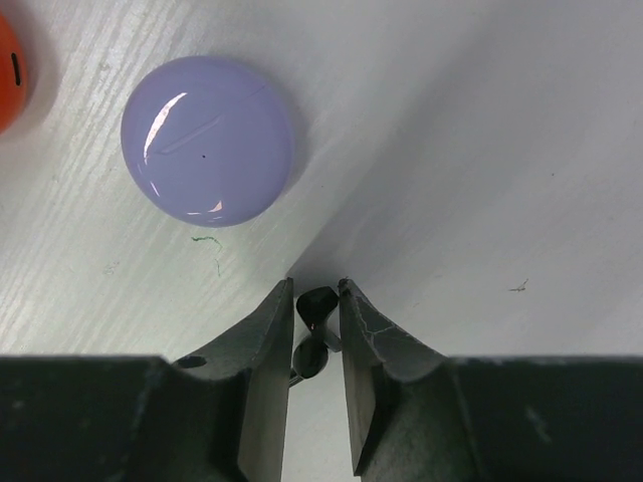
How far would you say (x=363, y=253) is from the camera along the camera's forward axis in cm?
14.8

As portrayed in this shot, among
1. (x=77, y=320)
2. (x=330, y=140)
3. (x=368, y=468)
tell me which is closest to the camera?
(x=368, y=468)

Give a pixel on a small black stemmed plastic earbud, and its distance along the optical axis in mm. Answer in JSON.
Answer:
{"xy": [318, 299], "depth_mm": 152}

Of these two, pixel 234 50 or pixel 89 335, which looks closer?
pixel 234 50

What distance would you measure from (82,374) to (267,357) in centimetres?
4.6

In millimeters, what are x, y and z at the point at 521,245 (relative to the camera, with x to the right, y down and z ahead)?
(77, 1, 151)

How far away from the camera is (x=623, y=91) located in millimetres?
127

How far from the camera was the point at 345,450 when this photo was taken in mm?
197

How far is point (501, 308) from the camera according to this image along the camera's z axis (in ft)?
0.536

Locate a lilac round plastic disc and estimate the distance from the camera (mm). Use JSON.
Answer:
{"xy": [208, 139], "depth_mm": 107}

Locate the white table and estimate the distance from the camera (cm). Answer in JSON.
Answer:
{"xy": [482, 151], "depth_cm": 13.3}

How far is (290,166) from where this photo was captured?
0.117 m

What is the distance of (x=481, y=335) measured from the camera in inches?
6.67

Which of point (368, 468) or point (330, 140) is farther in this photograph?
point (330, 140)

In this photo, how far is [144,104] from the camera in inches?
4.10

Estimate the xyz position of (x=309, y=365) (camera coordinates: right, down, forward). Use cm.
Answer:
(-0.4, 4.8, 15.3)

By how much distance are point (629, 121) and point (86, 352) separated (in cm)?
22.2

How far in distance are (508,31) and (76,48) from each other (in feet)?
0.421

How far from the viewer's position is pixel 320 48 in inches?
4.59
